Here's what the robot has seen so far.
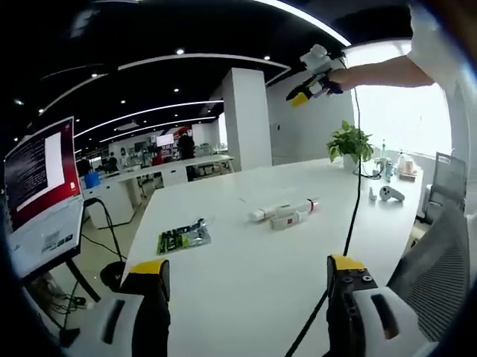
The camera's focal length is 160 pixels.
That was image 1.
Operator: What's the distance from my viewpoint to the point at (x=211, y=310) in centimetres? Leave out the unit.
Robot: 19.9
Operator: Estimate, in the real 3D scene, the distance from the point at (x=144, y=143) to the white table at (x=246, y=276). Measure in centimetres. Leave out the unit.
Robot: 622.8
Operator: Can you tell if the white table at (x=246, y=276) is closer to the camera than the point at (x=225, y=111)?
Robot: Yes
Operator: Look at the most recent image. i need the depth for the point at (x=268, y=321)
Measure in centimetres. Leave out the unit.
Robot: 17.3
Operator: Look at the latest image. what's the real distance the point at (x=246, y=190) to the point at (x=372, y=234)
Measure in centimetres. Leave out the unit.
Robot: 60.6
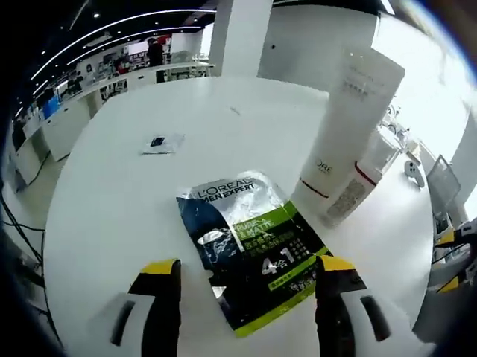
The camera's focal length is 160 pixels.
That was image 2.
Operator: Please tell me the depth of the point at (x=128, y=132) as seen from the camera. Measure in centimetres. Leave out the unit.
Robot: 24.5
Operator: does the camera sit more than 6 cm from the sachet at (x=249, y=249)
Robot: Yes
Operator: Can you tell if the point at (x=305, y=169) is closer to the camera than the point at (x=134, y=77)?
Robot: Yes
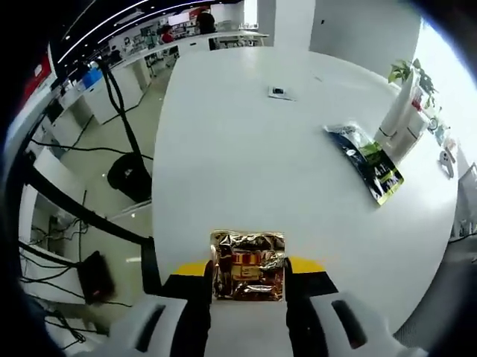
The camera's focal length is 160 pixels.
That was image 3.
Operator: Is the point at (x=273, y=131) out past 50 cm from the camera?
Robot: No
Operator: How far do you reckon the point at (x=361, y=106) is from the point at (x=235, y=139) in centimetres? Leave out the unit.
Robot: 37.1
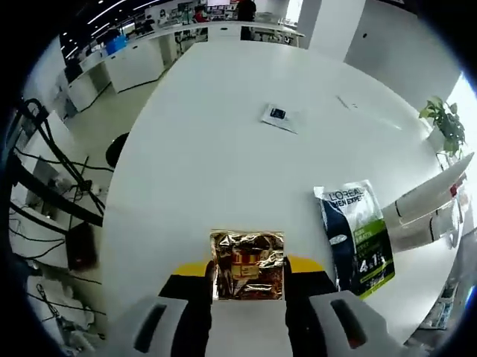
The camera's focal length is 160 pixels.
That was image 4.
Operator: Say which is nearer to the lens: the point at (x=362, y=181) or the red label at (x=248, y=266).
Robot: red label at (x=248, y=266)
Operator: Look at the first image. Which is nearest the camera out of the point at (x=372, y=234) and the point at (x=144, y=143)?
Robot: point at (x=372, y=234)
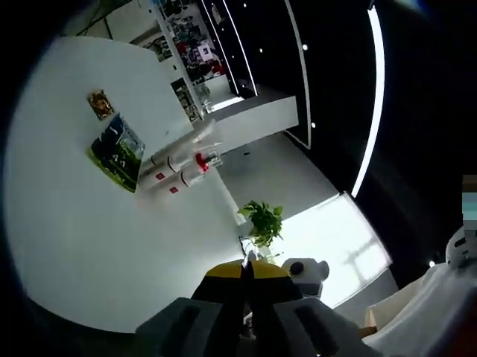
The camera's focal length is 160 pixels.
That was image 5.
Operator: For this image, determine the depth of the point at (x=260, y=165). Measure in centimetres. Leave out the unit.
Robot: 344.9
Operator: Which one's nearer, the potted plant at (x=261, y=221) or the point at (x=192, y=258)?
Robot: point at (x=192, y=258)
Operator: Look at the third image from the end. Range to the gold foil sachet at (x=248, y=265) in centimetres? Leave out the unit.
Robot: 10.7
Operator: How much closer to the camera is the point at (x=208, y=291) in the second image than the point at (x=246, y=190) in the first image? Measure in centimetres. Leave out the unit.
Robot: 69.2
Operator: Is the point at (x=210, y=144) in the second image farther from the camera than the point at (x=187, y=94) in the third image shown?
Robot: No
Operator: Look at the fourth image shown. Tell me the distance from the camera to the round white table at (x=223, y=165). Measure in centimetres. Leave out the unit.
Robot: 18.7
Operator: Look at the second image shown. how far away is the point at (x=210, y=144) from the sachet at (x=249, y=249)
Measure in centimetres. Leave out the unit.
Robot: 17.3
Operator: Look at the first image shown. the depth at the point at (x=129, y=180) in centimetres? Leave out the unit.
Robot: 238.6
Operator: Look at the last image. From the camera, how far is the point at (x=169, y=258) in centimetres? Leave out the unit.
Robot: 25.7
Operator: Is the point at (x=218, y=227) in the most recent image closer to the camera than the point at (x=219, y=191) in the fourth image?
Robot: No
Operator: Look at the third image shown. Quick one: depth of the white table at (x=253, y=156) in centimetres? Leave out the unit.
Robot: 20.5
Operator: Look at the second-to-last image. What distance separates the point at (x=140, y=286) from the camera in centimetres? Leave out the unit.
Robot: 11.8
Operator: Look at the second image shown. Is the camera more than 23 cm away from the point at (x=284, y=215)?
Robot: No
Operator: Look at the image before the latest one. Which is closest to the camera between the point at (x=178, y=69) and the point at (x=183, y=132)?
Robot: point at (x=183, y=132)
